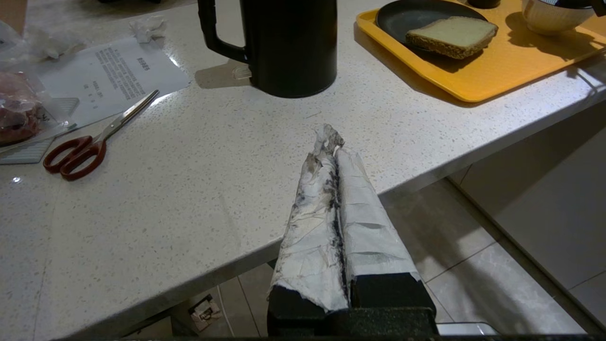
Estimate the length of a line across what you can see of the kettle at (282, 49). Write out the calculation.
Actual span ≈ 17.1 cm
Endpoints: (209, 49), (336, 49)
Span in pixels = 336 - 209 = 127 px
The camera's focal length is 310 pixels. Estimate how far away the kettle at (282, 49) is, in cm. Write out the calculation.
Depth = focal length · actual span / span in pixels = 310 · 17.1 / 127 = 41.7 cm
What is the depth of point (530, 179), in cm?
95.0
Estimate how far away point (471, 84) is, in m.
0.461
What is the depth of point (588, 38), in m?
0.539
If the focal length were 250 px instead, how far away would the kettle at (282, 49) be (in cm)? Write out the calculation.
Depth = focal length · actual span / span in pixels = 250 · 17.1 / 127 = 33.7 cm
